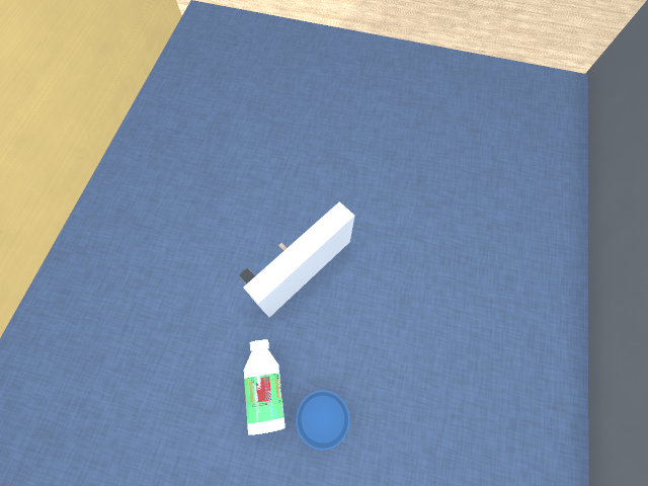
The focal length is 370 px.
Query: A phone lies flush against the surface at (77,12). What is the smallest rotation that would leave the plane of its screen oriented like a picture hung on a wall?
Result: roughly 0 degrees
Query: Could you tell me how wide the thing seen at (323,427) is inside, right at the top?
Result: roughly 8 cm
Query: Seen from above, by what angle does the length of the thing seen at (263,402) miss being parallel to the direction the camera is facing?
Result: roughly 9 degrees
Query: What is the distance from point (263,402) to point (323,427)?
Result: roughly 11 cm
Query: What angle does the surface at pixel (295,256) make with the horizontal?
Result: roughly 0 degrees
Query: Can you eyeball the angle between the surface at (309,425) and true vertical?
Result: roughly 90 degrees
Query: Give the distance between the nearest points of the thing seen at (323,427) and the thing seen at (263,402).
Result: roughly 2 cm
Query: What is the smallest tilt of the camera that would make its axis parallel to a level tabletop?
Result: roughly 69 degrees
